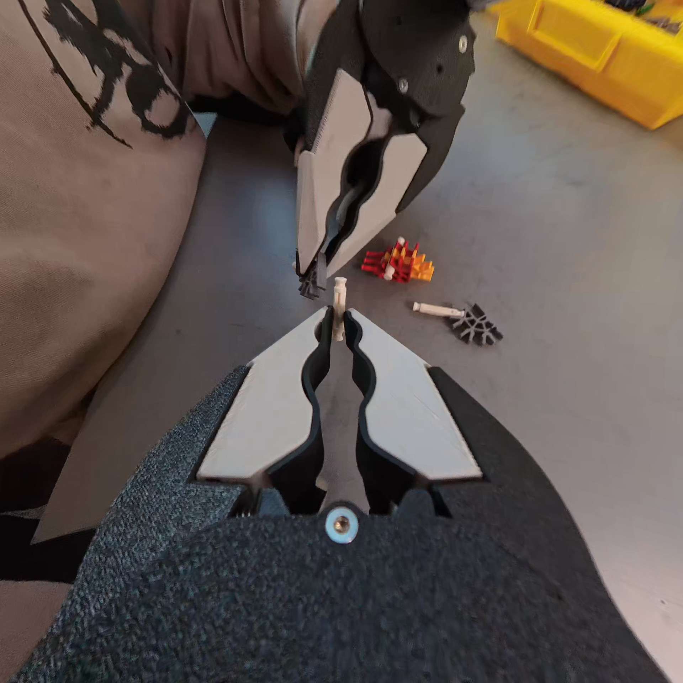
### If I drew a straight line from pixel (607, 215) to pixel (253, 192), how long would it be? Measure in cm. Leave out the unit.
28.3

### Depth check: which is nearer the camera, pixel (253, 192) or pixel (434, 418)?
pixel (434, 418)

### What's the as-the-crow-flies distance from pixel (404, 10) to pixel (253, 289)? Measure in cm. Leave out the unit.
17.8

### Give me the direct distance from pixel (633, 529) to pixel (386, 24). Measure in cm. Leave out the unit.
27.6

### hey which is further back, pixel (253, 289) or pixel (633, 529)
pixel (253, 289)

